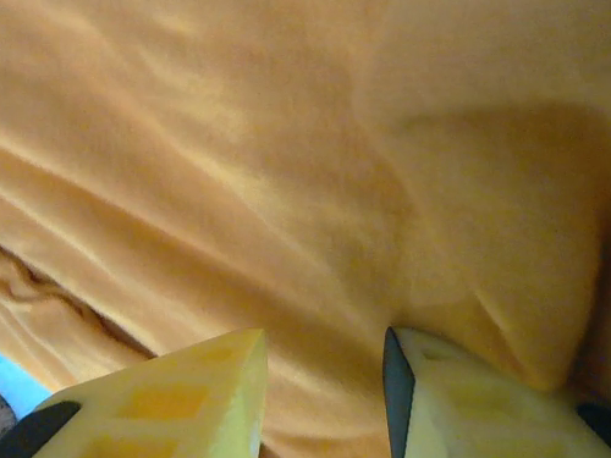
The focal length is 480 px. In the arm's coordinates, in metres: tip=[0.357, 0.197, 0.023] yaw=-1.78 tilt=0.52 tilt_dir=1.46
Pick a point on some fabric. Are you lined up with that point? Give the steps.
Fabric: pixel (328, 116)
Where the gripper would land: (350, 320)
Gap right in the image ≈ -0.009 m
Gap up in the image ≈ 0.042 m
Image right, in the arm's axes = (cos(yaw), sin(yaw)) = (cos(-1.78), sin(-1.78)) = (-0.208, -0.978)
Image up, in the arm's axes = (-sin(yaw), cos(yaw)) = (0.978, -0.208)
Move = gap right × image right + gap up × image up = -0.009 × (-0.208, -0.978) + 0.042 × (0.978, -0.208) = (0.043, 0.000) m
New position = tip + move = (0.357, 0.197) + (0.043, 0.000) = (0.400, 0.197) m
Distance to move = √(0.043² + 0.000²) = 0.043 m
Lined up (within 0.02 m)? 0.043 ≥ 0.02, so no
